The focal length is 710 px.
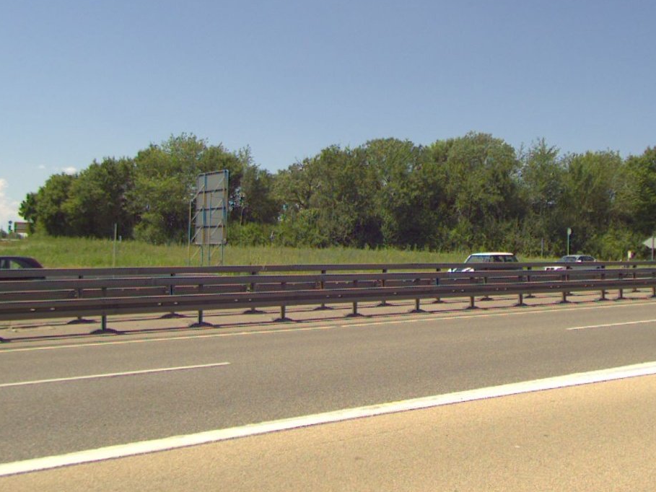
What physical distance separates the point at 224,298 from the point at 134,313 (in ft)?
6.42

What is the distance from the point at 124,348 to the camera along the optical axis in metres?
10.3

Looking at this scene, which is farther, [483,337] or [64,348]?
[483,337]

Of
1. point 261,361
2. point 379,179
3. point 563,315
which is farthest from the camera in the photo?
point 379,179

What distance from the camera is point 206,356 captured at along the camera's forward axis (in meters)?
9.30

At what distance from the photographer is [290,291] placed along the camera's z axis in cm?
1548

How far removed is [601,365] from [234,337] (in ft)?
18.4

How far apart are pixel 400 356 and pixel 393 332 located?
2614mm

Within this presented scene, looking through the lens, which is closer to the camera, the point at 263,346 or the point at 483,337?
the point at 263,346

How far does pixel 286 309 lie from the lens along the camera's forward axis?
15.8 meters

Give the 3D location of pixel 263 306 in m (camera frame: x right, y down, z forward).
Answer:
(-1.48, 1.35, 16.40)

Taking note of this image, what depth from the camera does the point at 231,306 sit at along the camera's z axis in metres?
16.1

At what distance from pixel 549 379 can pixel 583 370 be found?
764 mm

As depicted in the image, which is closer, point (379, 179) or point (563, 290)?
point (563, 290)

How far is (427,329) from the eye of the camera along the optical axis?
12159 mm

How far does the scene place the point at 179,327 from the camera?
13.4 meters

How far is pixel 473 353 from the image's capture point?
913 cm

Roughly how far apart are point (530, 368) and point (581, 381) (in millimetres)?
832

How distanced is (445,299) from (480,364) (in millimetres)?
10949

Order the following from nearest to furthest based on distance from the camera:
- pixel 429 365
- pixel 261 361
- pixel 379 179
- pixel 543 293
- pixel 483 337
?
pixel 429 365 → pixel 261 361 → pixel 483 337 → pixel 543 293 → pixel 379 179

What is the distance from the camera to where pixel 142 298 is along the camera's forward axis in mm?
13547

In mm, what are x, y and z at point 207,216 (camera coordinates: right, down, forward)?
(-5926, -1432, 34877)

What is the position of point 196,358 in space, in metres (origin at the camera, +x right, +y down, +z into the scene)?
(-1.69, 1.39, 9.15)
